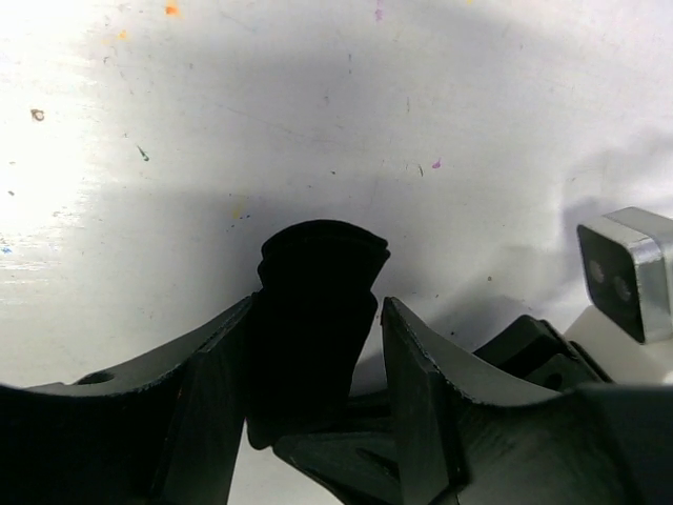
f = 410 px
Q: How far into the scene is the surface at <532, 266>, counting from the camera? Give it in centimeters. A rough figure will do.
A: About 19cm
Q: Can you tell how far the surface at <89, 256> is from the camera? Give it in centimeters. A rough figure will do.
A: About 12cm
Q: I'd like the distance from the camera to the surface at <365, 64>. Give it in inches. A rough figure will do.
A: About 5in
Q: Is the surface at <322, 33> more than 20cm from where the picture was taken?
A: No
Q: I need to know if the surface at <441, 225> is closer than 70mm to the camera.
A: No
